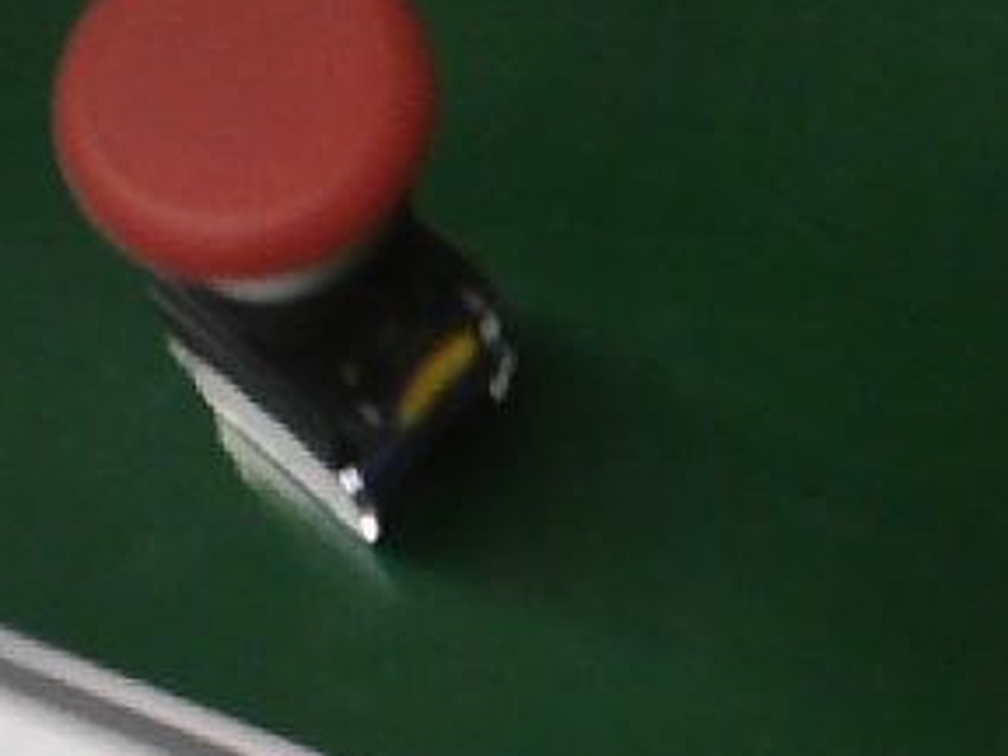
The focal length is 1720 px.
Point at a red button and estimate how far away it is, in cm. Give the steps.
Position in the image: (243, 92)
Edges: (54, 101), (432, 101)
Size in pixels = 432 - 54 = 378 px
True size: about 3.6 cm
Depth = focal length * true size / size in pixels = 1720 * 3.6 / 378 = 16.4 cm
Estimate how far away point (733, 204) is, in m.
0.243
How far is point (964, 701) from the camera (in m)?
0.219
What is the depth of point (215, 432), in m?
0.241
